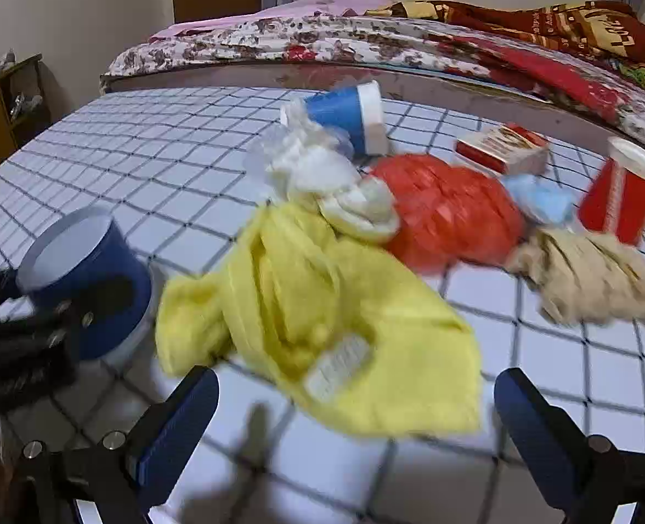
Query: At which pixel can you see the red bag, and how far away, in cm? (Use null if it's out of view.)
Result: column 451, row 212, 17.7 cm
Query: Find the real distance, not the image one, between the spot at column 165, row 281 and the upright red cup located at column 620, row 193. (Unit: cm)
(Use null if it's out of view.)
Result: Roughly 30.5 cm
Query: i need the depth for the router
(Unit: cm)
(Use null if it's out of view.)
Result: null
Query: Point to a brown paper wad. (Use null if it's out of view.)
Result: column 587, row 278
Query: Give a pixel on a small red-and-white box, and its distance along the optical axis in cm. (Use null if it's out of view.)
Result: column 503, row 148, 23.6 cm
Query: Estimate the real-world distance between the spot at column 267, row 413 and the spot at column 605, row 275. (Unit: cm)
Result: Roughly 18.7 cm
